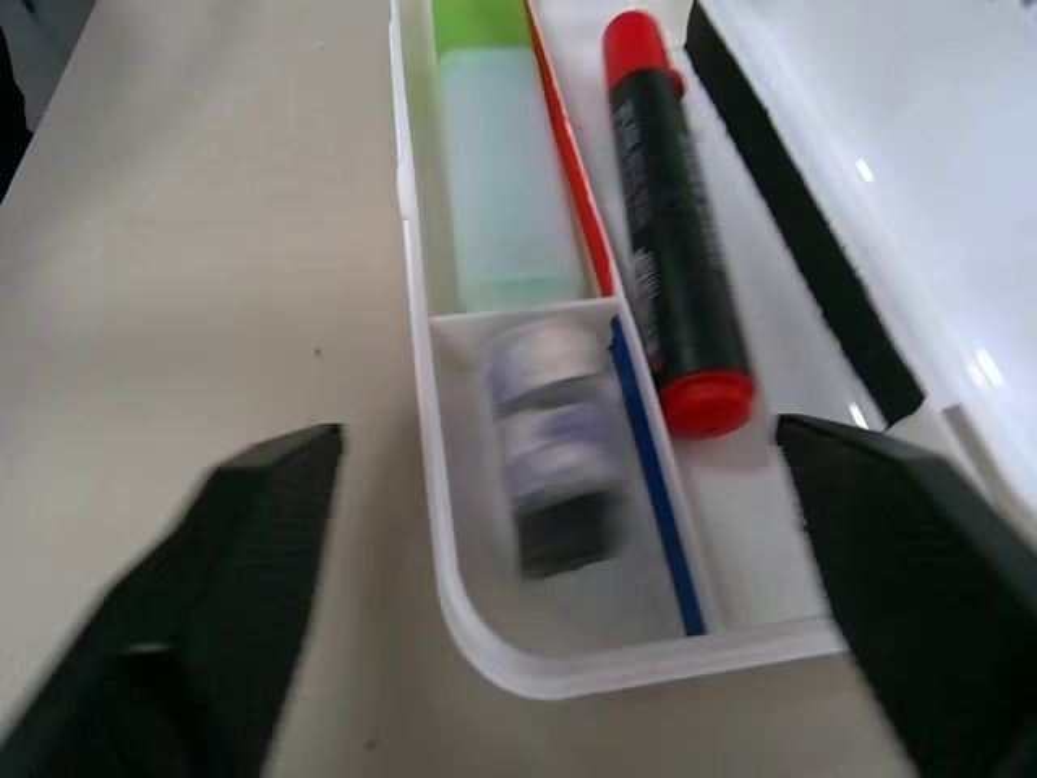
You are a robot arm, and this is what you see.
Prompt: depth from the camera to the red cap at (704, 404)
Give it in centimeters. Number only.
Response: 12

